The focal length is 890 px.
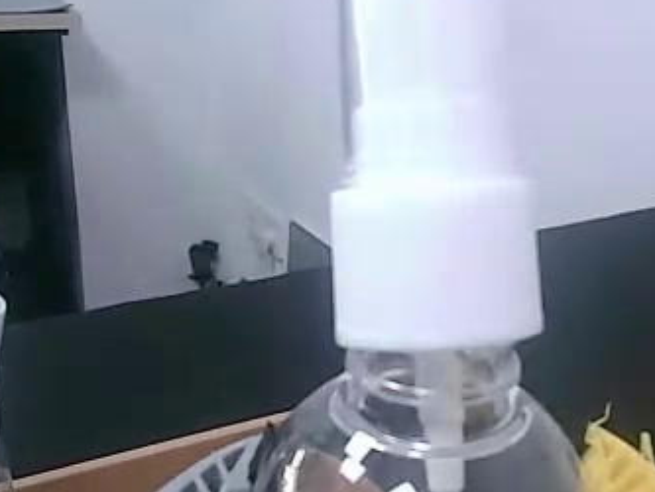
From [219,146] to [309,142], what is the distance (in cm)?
39.4

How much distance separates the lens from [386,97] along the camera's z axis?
0.338ft

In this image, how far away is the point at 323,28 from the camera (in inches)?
52.69

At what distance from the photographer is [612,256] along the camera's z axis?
603 mm

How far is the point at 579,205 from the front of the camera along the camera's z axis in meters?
0.932

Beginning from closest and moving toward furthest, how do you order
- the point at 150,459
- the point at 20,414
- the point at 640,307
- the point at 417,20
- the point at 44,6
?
the point at 417,20, the point at 150,459, the point at 20,414, the point at 640,307, the point at 44,6

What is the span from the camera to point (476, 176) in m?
0.102

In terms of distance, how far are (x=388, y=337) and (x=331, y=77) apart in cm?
127.2

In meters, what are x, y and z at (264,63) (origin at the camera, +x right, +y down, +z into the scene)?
(-0.105, -0.305, 1.537)

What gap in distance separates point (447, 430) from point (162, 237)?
186.3cm

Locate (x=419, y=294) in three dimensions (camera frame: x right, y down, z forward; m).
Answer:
(0.010, 0.005, 0.100)

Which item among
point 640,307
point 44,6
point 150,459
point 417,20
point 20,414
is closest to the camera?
point 417,20

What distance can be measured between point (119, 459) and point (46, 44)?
1.541 m

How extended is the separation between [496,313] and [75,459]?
0.319 meters

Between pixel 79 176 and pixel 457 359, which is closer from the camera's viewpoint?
pixel 457 359

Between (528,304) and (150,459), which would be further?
(150,459)

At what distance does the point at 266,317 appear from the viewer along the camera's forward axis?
0.505 m

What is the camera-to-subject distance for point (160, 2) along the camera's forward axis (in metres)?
1.734

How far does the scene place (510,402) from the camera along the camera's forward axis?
0.349 feet

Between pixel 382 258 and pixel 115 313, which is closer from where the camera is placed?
pixel 382 258

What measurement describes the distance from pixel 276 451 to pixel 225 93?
1.638m

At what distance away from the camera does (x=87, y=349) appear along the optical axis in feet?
1.533

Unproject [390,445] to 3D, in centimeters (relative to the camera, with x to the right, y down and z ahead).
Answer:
(0.7, 2.4, 10.5)
